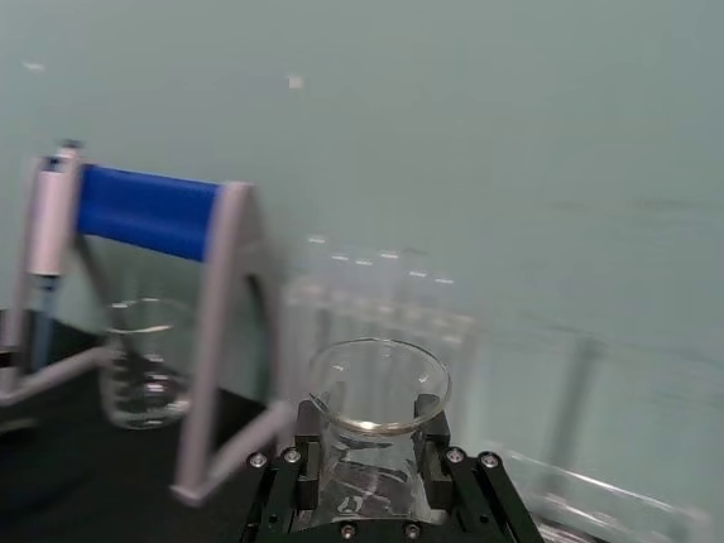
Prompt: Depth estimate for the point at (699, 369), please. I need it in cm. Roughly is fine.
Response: 36

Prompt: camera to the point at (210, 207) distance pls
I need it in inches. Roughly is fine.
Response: 17

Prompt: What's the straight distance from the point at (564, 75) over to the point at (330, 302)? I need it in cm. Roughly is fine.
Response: 25

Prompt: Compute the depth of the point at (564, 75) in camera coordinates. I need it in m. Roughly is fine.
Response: 0.35

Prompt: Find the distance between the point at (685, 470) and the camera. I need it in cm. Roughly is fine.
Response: 38

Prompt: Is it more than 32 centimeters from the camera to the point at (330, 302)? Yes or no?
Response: yes

